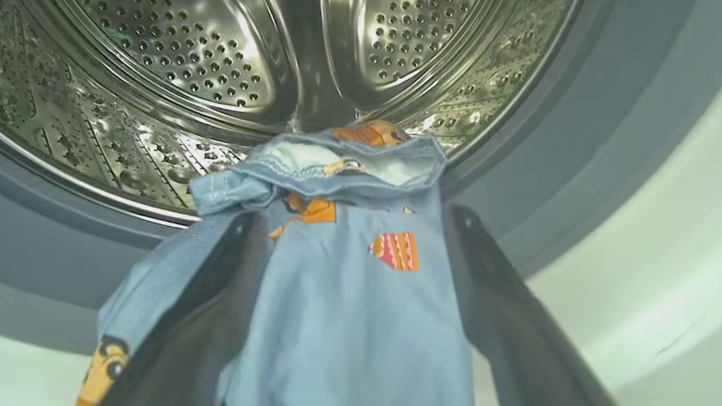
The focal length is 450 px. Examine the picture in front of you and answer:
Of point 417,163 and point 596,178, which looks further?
point 417,163

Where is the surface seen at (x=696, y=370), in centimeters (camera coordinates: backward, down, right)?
(-18.7, 6.8, 13.6)

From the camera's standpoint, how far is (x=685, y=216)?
0.154 meters

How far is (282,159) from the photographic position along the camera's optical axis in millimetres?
203

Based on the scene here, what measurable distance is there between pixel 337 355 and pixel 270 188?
0.078 metres

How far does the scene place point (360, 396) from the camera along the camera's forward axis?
0.152 meters

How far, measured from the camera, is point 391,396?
0.505 feet

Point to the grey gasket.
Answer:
[662, 50]

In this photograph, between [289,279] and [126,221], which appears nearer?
[289,279]

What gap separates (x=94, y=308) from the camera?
179mm

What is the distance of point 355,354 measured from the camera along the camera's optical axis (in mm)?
156

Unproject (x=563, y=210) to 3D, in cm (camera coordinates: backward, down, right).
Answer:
(-15.4, 0.3, 6.9)

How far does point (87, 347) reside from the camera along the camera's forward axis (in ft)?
0.580

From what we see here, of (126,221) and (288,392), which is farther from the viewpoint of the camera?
(126,221)

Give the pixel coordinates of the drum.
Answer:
[164, 6]

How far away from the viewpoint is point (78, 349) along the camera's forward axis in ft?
0.576

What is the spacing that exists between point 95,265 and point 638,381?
23.4 cm

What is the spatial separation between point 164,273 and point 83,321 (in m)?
0.045

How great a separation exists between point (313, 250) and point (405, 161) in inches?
2.27
